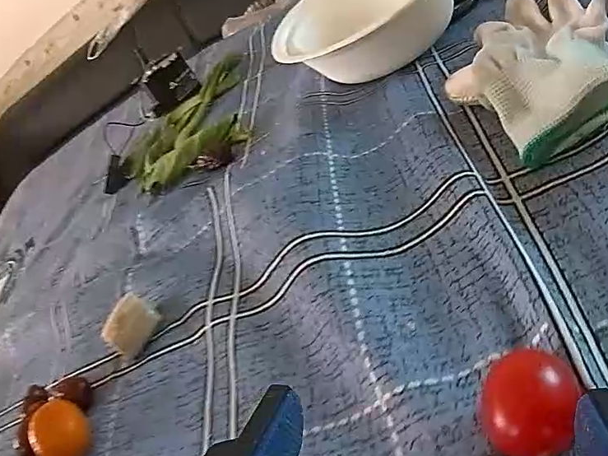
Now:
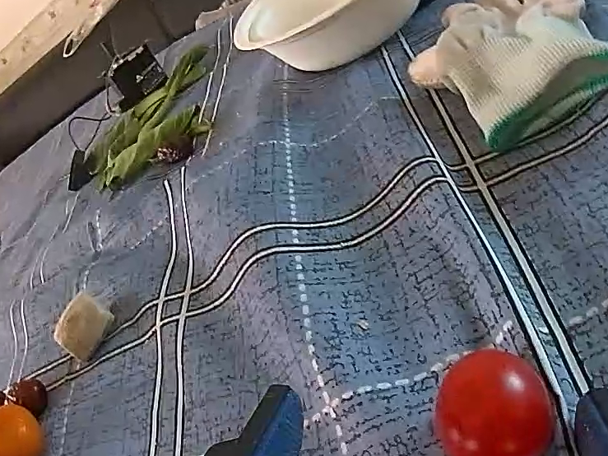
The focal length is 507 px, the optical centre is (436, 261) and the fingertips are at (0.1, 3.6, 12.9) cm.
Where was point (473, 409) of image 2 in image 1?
[513, 402]
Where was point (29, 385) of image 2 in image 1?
[74, 382]
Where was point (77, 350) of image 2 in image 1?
[125, 348]
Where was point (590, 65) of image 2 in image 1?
out of view
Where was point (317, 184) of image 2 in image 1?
[361, 195]
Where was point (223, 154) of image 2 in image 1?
[266, 163]
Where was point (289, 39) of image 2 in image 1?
[328, 55]
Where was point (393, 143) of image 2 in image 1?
[433, 158]
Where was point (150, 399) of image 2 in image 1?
[202, 395]
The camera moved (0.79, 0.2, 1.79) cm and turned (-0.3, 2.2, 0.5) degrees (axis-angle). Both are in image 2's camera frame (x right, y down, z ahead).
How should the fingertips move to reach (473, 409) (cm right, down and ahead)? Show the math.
Same point in image 1: (513, 402)
Lens distortion: too large to triangulate
Depth ≈ 11.4 cm
Right of the camera = (x - centre x) * depth / focal length = (473 - 436) * 11.4 / 507 = 0.8 cm
Down from the camera = (y - centre y) * depth / focal length = (409 - 261) * 11.4 / 507 = 3.3 cm
Offset = (right, down, depth) - fingertips = (0.8, 3.3, 11.4) - (0.1, 3.6, 12.9) = (0.7, -0.3, -1.5) cm
Between the fingers? yes
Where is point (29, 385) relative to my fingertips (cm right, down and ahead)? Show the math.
Same point in image 1: (74, 382)
Lens distortion: too large to triangulate
Depth ≈ 20.5 cm
Right of the camera ≈ -22.3 cm
Down from the camera ≈ 6.8 cm
Offset = (right, down, depth) - fingertips = (-22.3, 6.8, 20.5) - (0.1, 3.6, 12.9) = (-22.4, 3.2, 7.6) cm
Between the fingers? no
